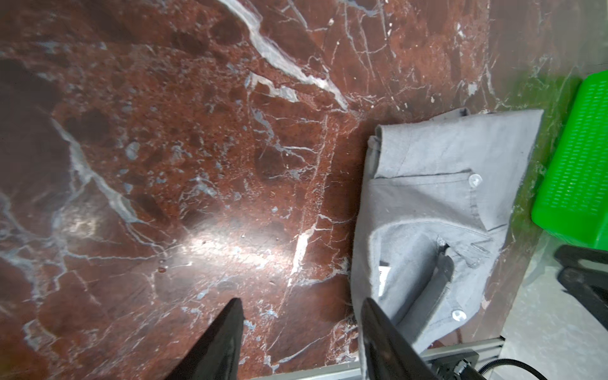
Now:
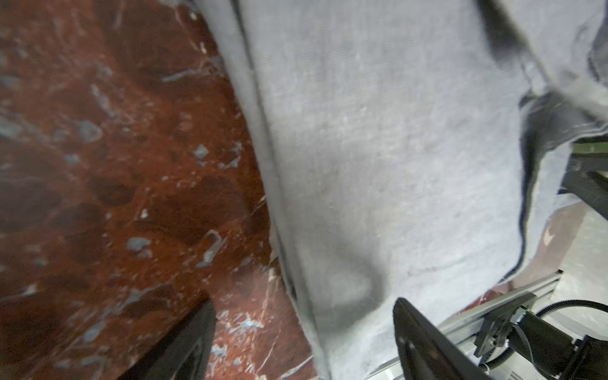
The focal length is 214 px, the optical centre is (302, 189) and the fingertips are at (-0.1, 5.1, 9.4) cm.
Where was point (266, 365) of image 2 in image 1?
[272, 348]
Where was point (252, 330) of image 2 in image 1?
[271, 317]
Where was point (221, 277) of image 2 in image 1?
[265, 277]
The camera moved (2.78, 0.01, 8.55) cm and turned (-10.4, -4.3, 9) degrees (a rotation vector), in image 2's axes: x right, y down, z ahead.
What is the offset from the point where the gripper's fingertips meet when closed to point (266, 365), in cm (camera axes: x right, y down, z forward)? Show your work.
Match in image 1: (272, 348)
Lens distortion: small
Without the rotation = (272, 348) rotated by (10.4, 4.3, -9) degrees = (310, 295)
Parallax in y = 295 - 365 = -70 px
Pixels from centre = 295 - 189 = 106 px
Depth = (focal length * move down - pixels from centre * move ahead) / parallax = (214 * 0.01 - 106 * 8.55) / (-70) = (2.14 - 906.3) / (-70) = -904.16 / (-70) = 12.9 cm
Right of the camera: about -2.2 cm
Down from the camera: about 10.0 cm
Offset = (right, down, depth) - fingertips = (-2.2, 10.0, 12.9) - (-0.1, 5.1, 9.4) = (-2.1, 4.9, 3.5) cm
Between the fingers? no
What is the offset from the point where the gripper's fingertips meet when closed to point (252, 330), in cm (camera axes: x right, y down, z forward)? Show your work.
Match in image 1: (271, 317)
Lens distortion: small
Without the rotation = (271, 317) rotated by (10.4, 4.3, -9) degrees = (305, 270)
Parallax in y = 270 - 330 = -60 px
Pixels from centre = 270 - 189 = 81 px
Depth = (focal length * move down - pixels from centre * move ahead) / parallax = (214 * 0.01 - 81 * 8.55) / (-60) = (2.14 - 692.55) / (-60) = -690.41 / (-60) = 11.5 cm
Right of the camera: about -2.7 cm
Down from the camera: about 7.1 cm
Offset = (right, down, depth) - fingertips = (-2.7, 7.1, 11.5) - (-0.1, 5.1, 9.4) = (-2.6, 2.0, 2.1) cm
Between the fingers? no
